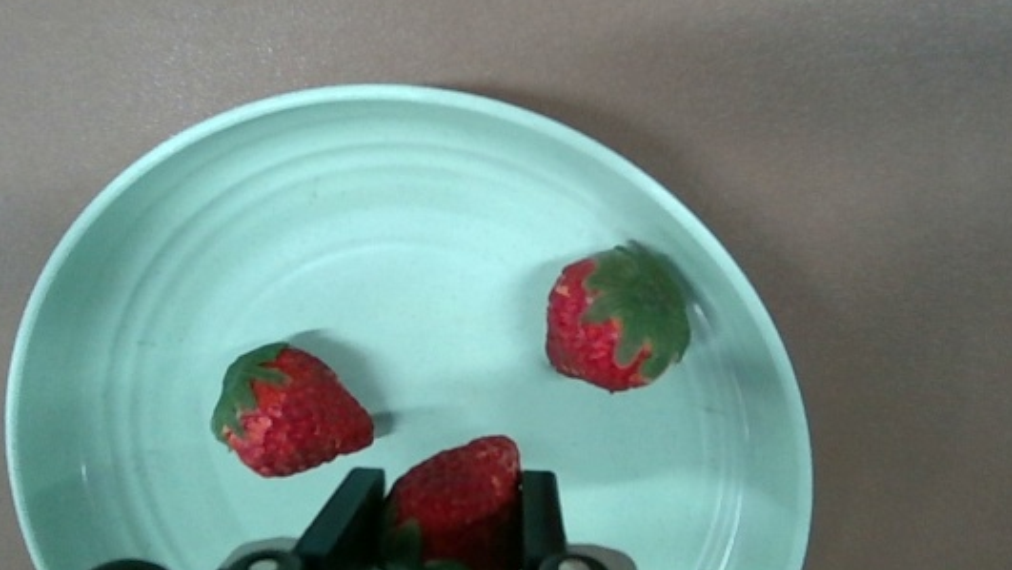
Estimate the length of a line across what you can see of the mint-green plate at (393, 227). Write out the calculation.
Actual span: about 17.9 cm
Opposite edges: (19, 331), (783, 351)
Span in the image = sqrt((783 - 19)^2 + (351 - 331)^2) = 764 px
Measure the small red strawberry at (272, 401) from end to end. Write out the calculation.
Actual span: about 3.4 cm
Opposite edges: (233, 362), (330, 459)
Span in the image = sqrt((330 - 233)^2 + (459 - 362)^2) = 137 px
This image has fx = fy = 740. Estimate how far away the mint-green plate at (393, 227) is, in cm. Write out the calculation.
Distance from the camera = focal length * actual span / span in the image = 740 * 17.9 / 764 = 17.3 cm
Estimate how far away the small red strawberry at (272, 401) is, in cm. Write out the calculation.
Distance from the camera = focal length * actual span / span in the image = 740 * 3.4 / 137 = 18.4 cm
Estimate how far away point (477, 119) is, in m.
0.160
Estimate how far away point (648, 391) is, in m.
0.187
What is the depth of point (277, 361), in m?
0.177
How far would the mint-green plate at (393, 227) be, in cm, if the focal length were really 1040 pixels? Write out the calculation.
Distance from the camera = focal length * actual span / span in the image = 1040 * 17.9 / 764 = 24.4 cm
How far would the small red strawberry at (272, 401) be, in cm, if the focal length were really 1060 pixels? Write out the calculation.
Distance from the camera = focal length * actual span / span in the image = 1060 * 3.4 / 137 = 26.3 cm
